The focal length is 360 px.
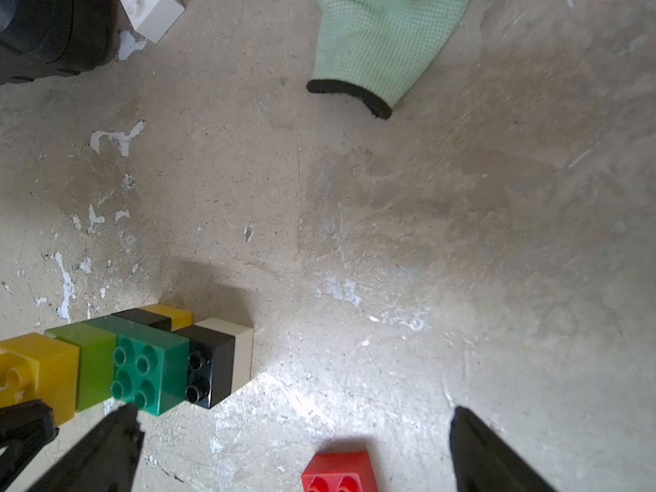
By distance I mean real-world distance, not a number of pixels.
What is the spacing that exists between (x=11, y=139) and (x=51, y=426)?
0.946ft

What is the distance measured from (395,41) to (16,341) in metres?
0.220

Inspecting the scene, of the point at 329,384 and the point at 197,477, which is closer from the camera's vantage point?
the point at 329,384

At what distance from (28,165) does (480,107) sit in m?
0.359

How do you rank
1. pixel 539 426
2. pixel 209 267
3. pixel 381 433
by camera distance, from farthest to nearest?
pixel 209 267 → pixel 381 433 → pixel 539 426

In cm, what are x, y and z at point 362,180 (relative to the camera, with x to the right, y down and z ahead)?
(1.7, -3.3, 19.4)

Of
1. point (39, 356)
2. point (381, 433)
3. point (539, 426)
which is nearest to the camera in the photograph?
point (39, 356)

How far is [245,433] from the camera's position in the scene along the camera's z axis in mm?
222

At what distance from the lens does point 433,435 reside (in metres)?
0.187

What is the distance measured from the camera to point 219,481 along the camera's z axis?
0.230 metres

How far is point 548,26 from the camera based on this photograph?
0.541 feet

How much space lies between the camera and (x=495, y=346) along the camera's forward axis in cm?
17.7

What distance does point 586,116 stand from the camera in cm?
16.2

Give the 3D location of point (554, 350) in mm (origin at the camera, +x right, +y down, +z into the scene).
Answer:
(95, 41, 170)

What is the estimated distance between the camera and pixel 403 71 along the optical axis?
0.170 meters

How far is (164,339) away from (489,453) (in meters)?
0.151

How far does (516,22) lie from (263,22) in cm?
13.4

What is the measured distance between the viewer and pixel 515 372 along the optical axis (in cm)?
17.5

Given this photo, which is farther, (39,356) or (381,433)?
(381,433)

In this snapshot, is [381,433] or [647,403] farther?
[381,433]

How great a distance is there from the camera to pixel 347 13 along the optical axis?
0.555 ft

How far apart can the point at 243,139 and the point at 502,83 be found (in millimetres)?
139

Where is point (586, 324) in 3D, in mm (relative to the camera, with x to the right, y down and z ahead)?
(106, 30, 166)
